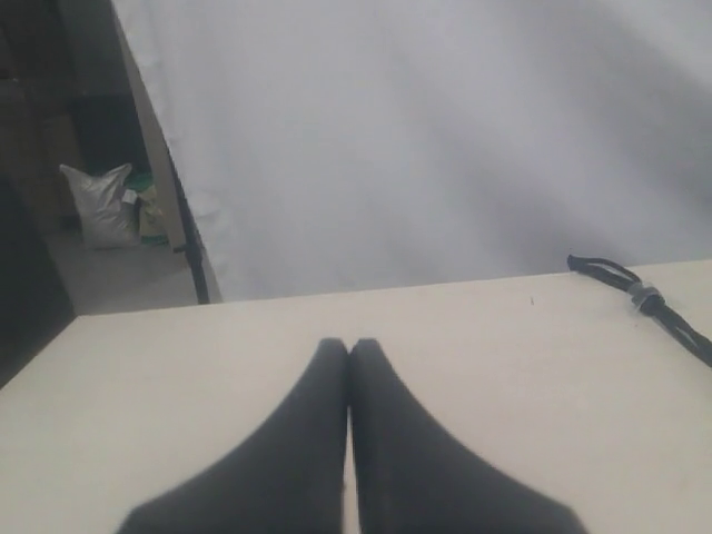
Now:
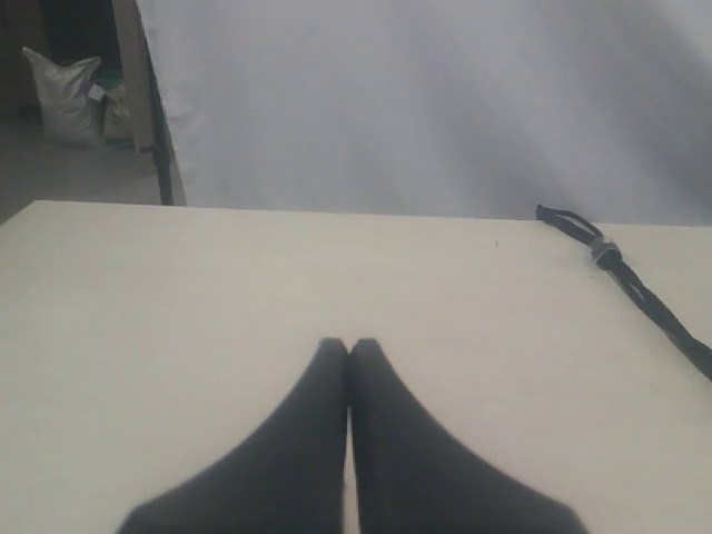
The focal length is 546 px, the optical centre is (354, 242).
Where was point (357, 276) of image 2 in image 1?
[393, 354]
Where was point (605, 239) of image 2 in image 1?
[644, 284]
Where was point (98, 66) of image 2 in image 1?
[129, 172]
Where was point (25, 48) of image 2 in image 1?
[61, 165]
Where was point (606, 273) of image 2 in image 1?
[651, 319]
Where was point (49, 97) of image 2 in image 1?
[87, 206]
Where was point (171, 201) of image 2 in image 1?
[206, 295]
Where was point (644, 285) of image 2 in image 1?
[693, 328]
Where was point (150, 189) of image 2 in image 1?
[186, 282]
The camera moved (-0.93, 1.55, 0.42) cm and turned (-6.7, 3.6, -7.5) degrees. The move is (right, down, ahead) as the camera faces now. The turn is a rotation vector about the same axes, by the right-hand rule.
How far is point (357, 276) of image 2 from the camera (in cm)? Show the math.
Same point in image 1: (393, 354)
Lens distortion: small
Corrected for the turn = (393, 354) rotated by (6.7, -3.6, 7.5) degrees = (348, 291)
Disparity in y = 291 - 276 = 15 px
Pixels from centre = 291 - 242 = 49 px
Depth = (focal length · move down - pixels from centre · move ahead) / disparity = (546 · 1.55 - 49 · 0.42) / 15 = (846.3 - 20.58) / 15 = 825.72 / 15 = 55.0 cm
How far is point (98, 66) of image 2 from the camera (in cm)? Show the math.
Same point in image 1: (129, 172)
Lens distortion: small
Corrected for the turn = (129, 172) rotated by (6.7, -3.6, 7.5) degrees = (97, 70)
Disparity in y = 70 - 66 = 4 px, too small to triangulate
Depth by eye ≈ 314.1 cm
